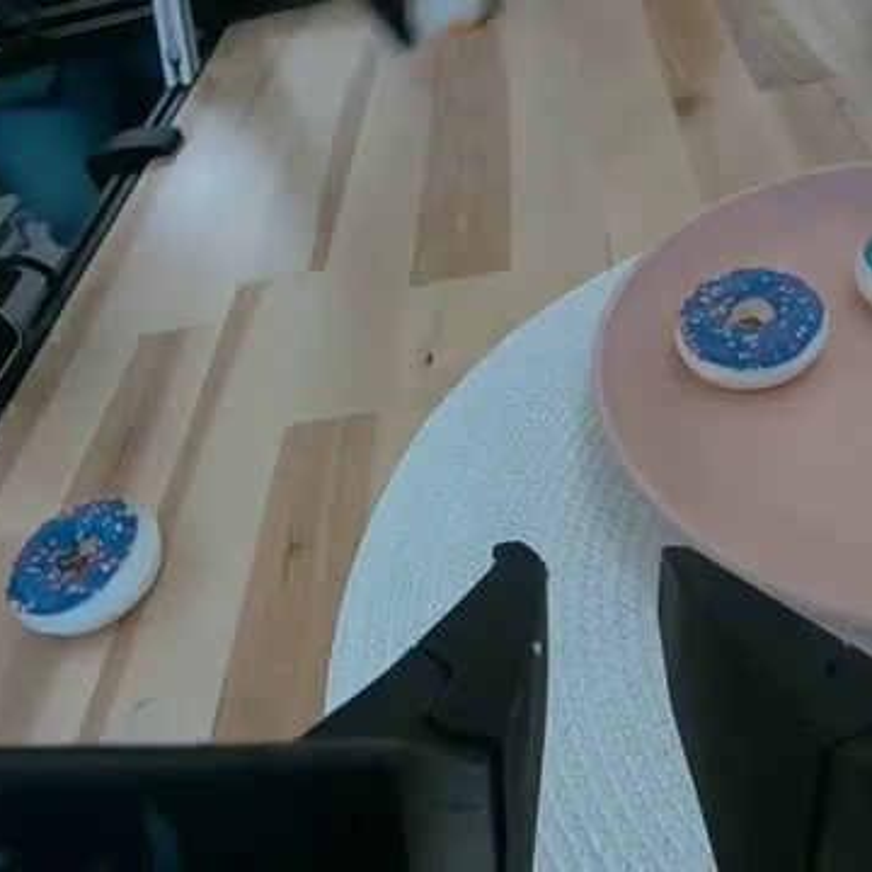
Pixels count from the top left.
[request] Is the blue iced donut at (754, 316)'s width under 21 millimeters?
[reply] No.
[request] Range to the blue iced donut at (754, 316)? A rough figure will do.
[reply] ~26 centimeters.
